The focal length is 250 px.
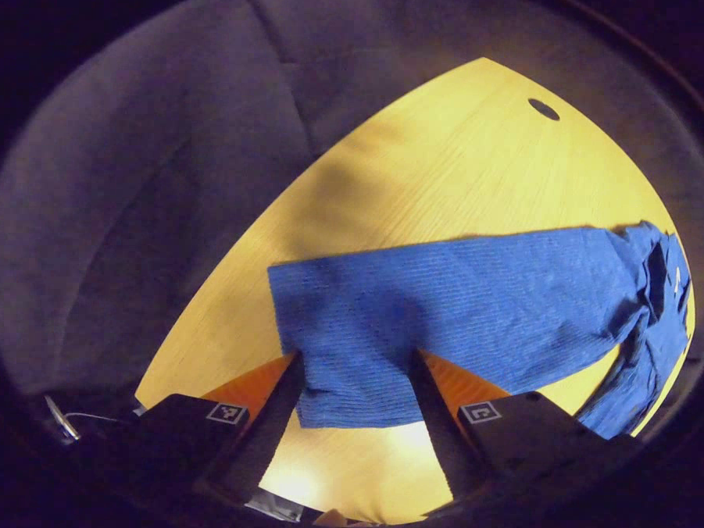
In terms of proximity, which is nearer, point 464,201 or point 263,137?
point 464,201

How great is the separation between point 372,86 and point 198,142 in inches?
14.00

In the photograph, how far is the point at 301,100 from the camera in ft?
1.190

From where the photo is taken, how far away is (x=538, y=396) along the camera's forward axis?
0.066 metres

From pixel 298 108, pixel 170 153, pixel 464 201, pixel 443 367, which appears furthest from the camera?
pixel 298 108

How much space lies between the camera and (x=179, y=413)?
60mm

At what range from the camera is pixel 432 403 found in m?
0.097

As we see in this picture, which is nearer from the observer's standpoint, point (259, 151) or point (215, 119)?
point (215, 119)

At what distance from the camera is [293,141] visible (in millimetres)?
444

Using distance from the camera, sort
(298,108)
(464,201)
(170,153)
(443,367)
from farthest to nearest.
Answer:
(298,108)
(170,153)
(464,201)
(443,367)

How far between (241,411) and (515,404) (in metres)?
0.105

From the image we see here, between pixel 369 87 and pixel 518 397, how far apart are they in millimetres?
572

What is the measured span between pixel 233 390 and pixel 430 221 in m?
0.185

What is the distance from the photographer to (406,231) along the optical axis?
0.616 feet

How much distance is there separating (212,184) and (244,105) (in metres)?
0.174

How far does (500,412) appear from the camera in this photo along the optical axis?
63 mm

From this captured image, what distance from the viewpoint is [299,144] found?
0.458 metres

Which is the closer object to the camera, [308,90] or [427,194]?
[427,194]

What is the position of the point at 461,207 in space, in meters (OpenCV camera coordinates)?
(0.092, -0.055, 0.192)

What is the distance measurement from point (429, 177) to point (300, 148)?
1.245ft

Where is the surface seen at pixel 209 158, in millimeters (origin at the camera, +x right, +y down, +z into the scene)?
(-241, -204, 340)

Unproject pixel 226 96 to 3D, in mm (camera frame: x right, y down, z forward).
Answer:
(-193, -294, 263)

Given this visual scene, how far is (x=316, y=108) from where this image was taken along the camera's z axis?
1.305ft
